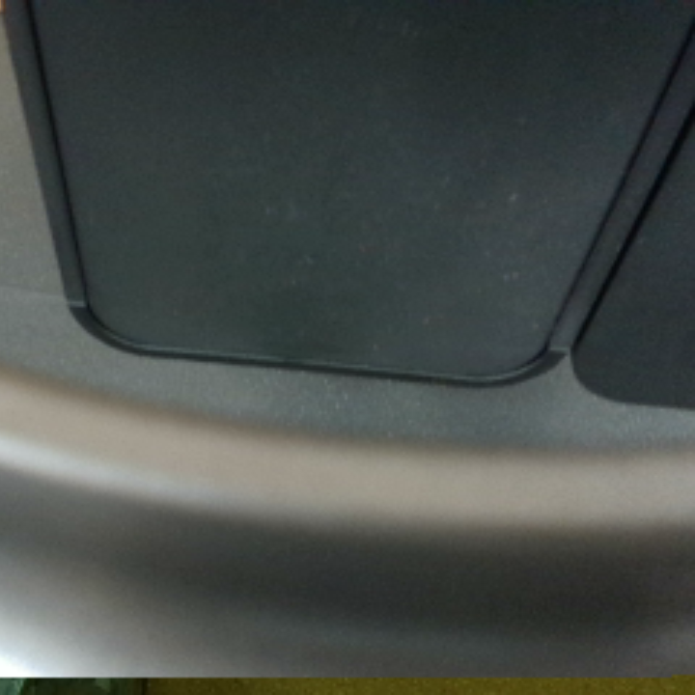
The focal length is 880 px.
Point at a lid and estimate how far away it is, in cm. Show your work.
Location: (317, 175)
Endpoints: (68, 189), (615, 189)
Apparent span = 615 - 68 = 547 px
Actual span ~ 10.8 cm
Depth = focal length * actual span / apparent span = 880 * 10.8 / 547 = 17.4 cm
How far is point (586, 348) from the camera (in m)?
0.21
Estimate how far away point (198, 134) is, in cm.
17.0
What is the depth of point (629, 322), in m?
0.20
